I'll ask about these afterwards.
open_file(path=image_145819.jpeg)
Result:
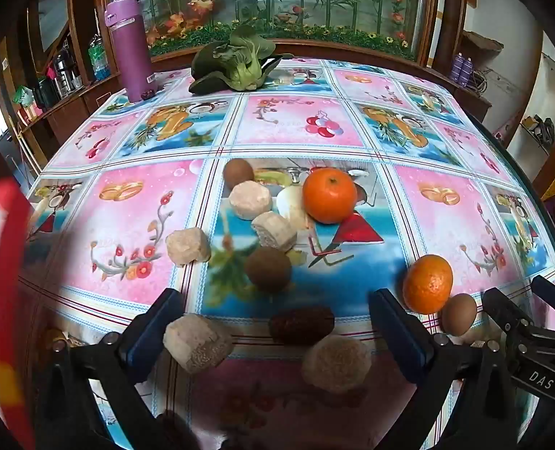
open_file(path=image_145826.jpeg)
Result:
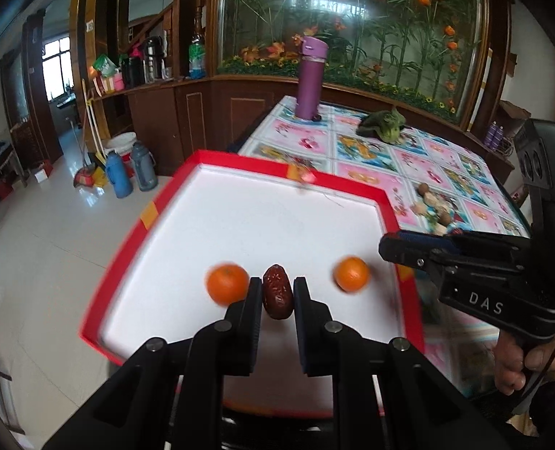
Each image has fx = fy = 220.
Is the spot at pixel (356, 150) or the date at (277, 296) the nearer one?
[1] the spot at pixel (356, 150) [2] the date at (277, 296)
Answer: 2
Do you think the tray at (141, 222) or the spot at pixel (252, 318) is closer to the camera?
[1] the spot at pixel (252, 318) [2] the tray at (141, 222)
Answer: 1
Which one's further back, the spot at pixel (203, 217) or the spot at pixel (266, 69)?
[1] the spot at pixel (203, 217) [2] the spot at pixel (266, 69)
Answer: 2
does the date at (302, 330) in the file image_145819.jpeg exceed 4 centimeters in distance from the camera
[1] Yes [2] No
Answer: 1
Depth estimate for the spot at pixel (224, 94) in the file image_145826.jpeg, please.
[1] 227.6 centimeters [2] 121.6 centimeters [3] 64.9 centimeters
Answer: 2
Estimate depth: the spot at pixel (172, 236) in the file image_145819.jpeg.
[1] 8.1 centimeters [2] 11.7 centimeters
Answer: 2
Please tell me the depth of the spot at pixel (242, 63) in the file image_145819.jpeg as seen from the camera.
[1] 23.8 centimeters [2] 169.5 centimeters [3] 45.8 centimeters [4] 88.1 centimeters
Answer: 1
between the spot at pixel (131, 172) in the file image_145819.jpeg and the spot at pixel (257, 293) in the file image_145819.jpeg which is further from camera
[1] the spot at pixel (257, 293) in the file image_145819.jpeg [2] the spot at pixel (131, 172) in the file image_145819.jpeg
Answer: 2
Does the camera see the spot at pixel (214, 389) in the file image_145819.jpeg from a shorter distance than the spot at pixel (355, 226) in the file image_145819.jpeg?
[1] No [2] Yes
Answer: 2
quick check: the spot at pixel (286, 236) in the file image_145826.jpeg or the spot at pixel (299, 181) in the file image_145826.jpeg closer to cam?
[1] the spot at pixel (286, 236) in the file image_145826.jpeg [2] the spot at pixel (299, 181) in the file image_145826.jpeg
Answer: 1
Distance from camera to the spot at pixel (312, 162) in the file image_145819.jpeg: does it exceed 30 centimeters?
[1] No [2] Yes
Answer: 1
